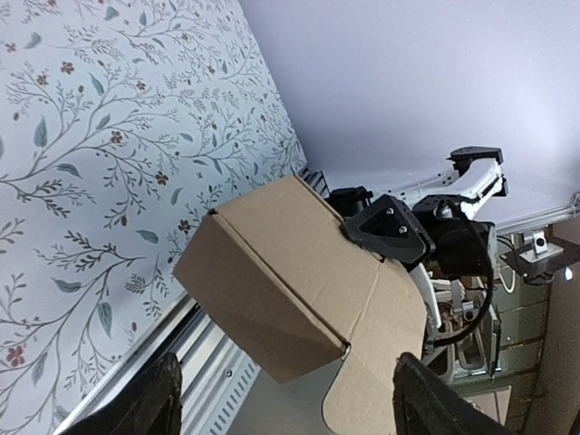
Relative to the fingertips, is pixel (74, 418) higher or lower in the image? lower
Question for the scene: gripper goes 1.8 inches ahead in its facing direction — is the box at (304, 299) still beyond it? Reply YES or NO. YES
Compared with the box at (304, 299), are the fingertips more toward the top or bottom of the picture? bottom
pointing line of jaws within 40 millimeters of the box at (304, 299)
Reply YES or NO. YES
